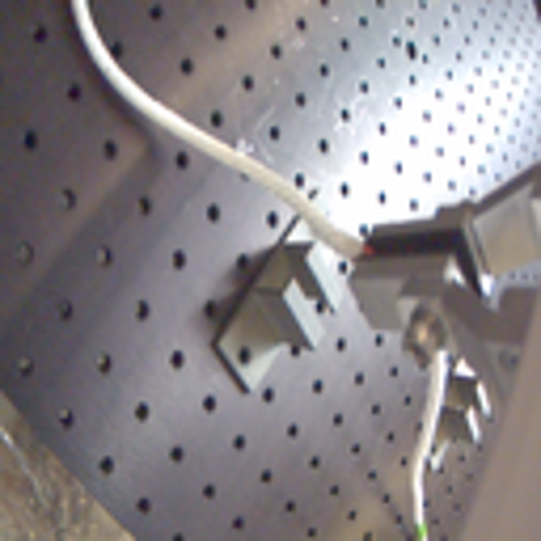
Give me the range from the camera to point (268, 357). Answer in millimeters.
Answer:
About 228 millimeters from the camera.
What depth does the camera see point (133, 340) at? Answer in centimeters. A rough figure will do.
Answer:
Roughly 19 centimeters.
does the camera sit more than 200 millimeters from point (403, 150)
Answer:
yes
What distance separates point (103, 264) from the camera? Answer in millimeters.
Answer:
About 187 millimeters from the camera.
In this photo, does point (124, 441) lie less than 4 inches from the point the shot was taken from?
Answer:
no
